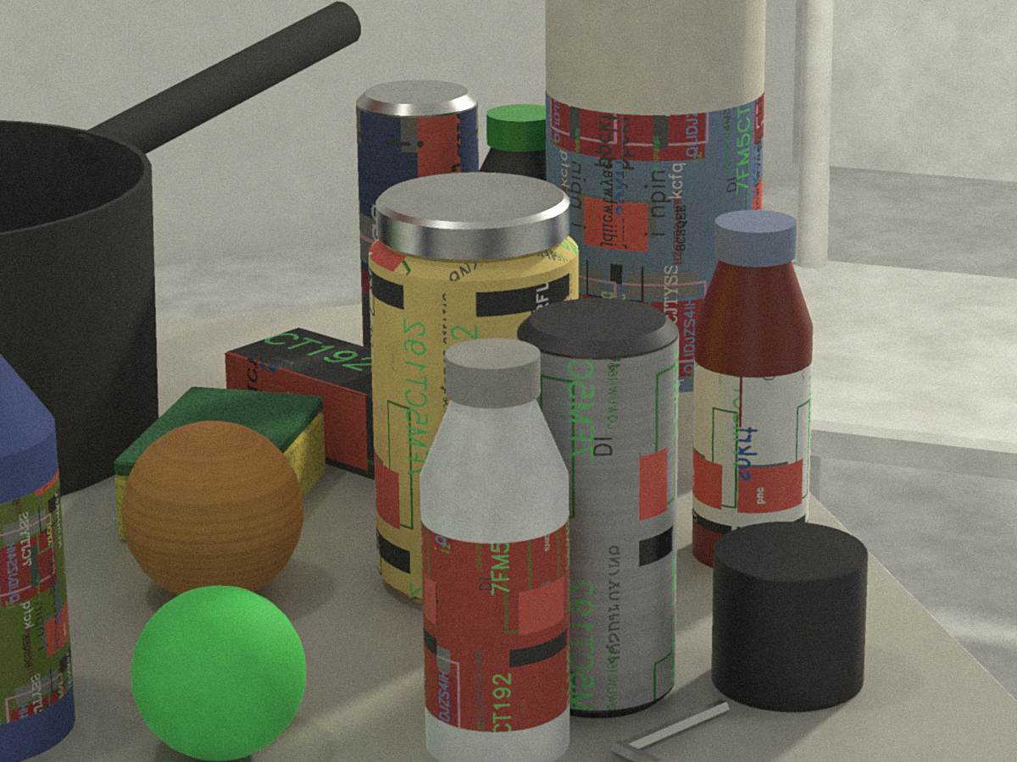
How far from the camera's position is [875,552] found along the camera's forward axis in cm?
307.6

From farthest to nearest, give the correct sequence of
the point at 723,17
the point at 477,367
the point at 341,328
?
the point at 341,328 > the point at 723,17 > the point at 477,367

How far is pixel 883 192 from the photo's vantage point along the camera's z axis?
445.0cm

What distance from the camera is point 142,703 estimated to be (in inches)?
35.27

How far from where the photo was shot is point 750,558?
944 millimetres

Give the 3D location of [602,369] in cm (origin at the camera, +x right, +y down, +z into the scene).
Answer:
(3.0, -0.4, 89.4)

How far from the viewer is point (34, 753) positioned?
917 mm

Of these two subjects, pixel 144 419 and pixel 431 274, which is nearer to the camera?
pixel 431 274

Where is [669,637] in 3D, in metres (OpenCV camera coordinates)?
(0.054, 0.087, 0.941)

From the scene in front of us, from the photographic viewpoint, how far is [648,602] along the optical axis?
92.7cm

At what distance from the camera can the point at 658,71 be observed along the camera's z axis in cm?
108.1

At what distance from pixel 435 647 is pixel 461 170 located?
1.171 feet

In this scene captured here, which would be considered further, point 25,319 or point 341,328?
point 341,328

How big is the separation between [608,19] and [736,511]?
197mm

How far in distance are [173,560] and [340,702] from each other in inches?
3.60

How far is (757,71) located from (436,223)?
0.635 feet

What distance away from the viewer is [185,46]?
4027 mm

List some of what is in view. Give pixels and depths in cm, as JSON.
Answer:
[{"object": "cylinder", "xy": [789, 615], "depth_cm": 93.0}, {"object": "can", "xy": [615, 493], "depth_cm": 90.9}]
